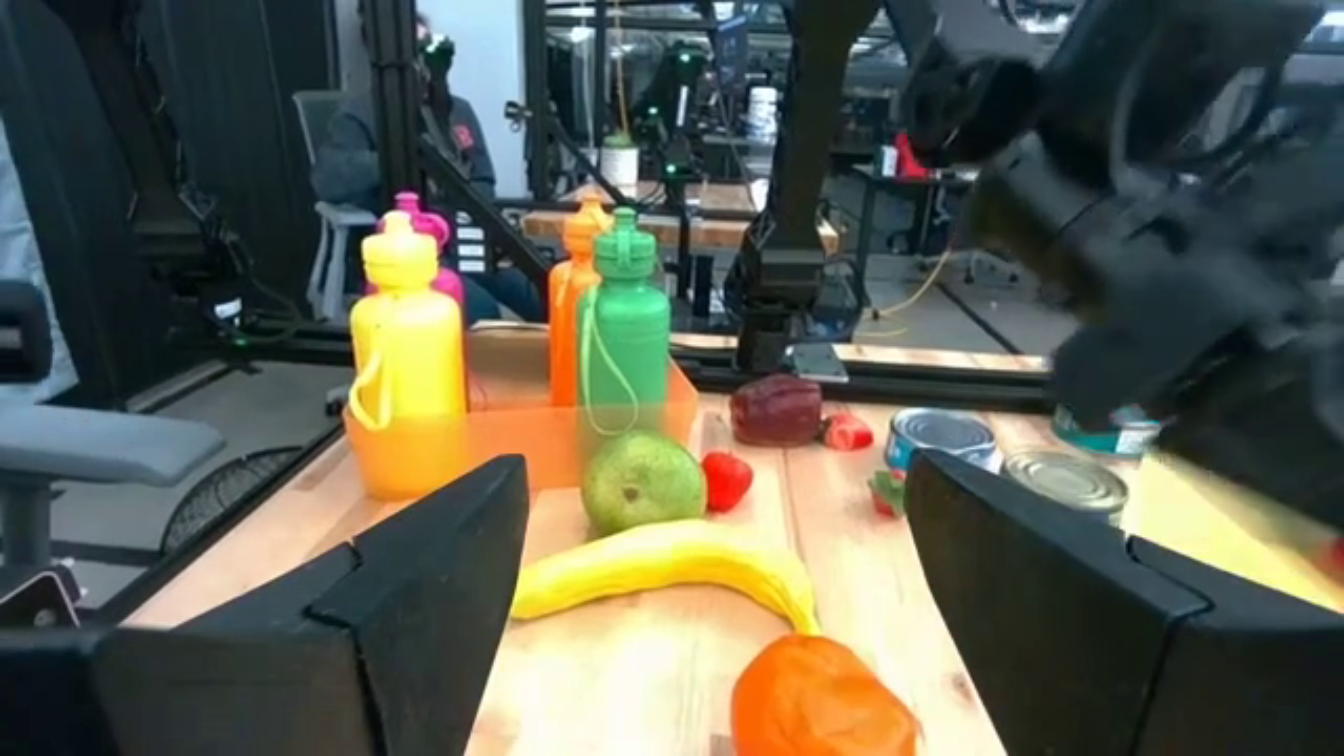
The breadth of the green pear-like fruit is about 7.6 cm.
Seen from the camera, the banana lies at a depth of 39.6 cm.
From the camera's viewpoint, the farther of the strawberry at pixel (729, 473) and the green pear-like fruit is the strawberry.
